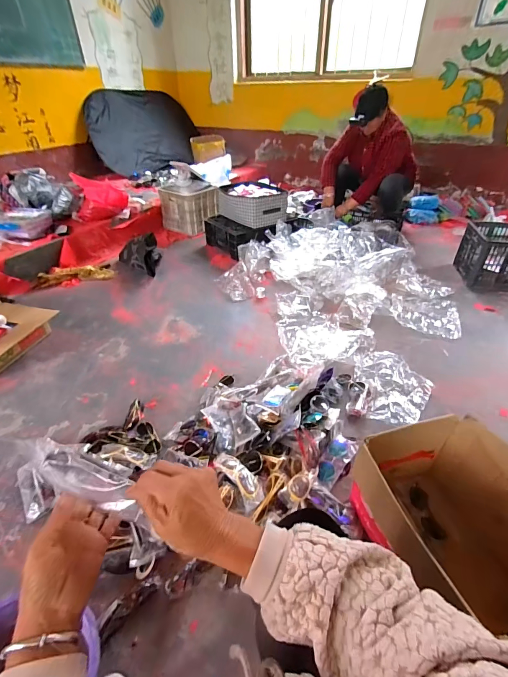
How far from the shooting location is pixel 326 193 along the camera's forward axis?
2.343m

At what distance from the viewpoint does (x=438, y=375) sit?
132.0cm

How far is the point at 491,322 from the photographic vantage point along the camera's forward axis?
1578 millimetres

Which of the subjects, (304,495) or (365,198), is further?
(365,198)

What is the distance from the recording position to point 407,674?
22.1 centimetres

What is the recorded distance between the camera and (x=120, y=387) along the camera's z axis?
1.274 metres

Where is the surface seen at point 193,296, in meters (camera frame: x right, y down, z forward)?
(-0.326, -0.223, 1.784)

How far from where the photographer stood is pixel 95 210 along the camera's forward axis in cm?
232.0

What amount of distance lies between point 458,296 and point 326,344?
89.8cm

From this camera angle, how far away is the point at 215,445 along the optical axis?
3.225 feet

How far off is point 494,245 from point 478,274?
0.162m

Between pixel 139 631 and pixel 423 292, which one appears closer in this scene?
pixel 139 631

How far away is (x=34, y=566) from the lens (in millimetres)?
312

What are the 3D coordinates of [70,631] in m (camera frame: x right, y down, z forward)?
(-0.173, 0.276, 0.315)

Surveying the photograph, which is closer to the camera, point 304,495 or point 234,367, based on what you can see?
point 304,495

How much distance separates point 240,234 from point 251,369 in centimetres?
114.9

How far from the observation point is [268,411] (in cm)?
104.3

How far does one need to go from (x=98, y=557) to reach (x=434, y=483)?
91.7 centimetres

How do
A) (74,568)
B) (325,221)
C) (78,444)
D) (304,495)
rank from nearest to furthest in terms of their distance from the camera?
(74,568)
(304,495)
(78,444)
(325,221)

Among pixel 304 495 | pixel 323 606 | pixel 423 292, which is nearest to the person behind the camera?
pixel 323 606

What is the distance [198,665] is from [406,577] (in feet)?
2.030

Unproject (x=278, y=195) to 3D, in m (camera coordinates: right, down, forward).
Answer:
(0.160, -0.954, 2.217)

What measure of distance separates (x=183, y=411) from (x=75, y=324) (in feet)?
2.715
